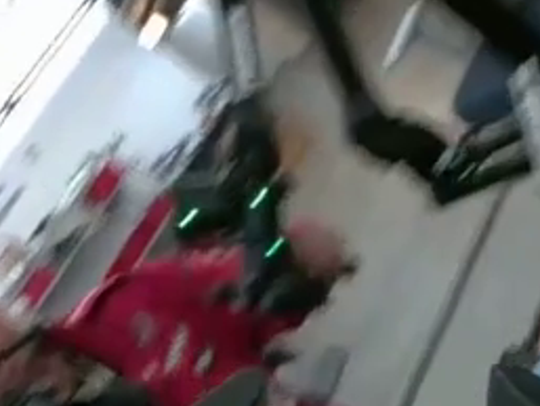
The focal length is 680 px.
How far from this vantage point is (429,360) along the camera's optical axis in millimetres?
2288

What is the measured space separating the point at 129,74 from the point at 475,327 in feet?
13.366

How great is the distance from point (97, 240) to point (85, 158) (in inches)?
25.07

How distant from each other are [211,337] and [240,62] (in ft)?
1.217

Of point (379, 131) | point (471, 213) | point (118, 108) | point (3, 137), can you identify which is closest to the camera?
point (379, 131)

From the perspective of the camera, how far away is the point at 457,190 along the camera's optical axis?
2.596 feet

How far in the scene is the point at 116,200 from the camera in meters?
5.230

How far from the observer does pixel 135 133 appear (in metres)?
5.467

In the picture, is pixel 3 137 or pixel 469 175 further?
pixel 3 137

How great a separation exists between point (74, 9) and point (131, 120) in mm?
881

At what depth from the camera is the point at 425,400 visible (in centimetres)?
215.7

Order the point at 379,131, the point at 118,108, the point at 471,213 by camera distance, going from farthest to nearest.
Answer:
the point at 118,108 > the point at 471,213 > the point at 379,131

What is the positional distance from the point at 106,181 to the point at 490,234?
3471 mm

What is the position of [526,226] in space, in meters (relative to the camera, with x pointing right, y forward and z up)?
(0.871, 2.268, -0.080)

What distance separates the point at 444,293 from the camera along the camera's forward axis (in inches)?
97.73

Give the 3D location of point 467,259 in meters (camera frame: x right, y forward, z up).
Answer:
(0.735, 2.485, -0.213)

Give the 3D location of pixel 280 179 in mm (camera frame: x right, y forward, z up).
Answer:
(13, 786, 24)

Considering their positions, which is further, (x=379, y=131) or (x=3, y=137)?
(x=3, y=137)

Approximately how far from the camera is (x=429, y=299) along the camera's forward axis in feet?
8.373

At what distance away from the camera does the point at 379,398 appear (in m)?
2.433

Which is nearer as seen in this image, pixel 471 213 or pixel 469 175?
pixel 469 175

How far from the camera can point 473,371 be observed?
2018 mm

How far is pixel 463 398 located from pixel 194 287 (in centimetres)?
135.2
